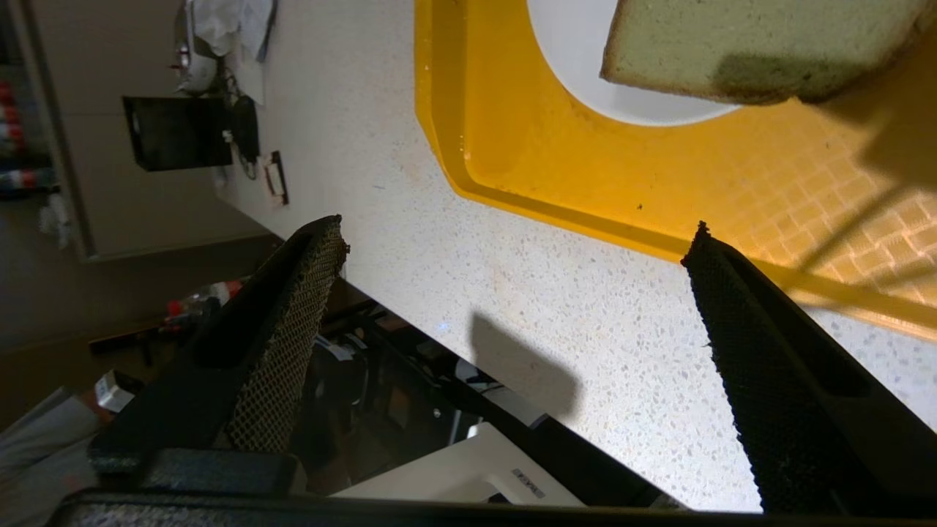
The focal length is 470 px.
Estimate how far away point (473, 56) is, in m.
0.38
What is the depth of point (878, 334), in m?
0.22
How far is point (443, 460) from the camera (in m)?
0.47
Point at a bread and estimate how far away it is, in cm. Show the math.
Location: (754, 44)
Endpoints: (604, 52), (901, 52)
Size in pixels = 901 − 604 = 297 px
Real size ≈ 13.0 cm
Distance from the camera = focal length × real size / size in pixels = 470 × 13.0 / 297 = 20.6 cm
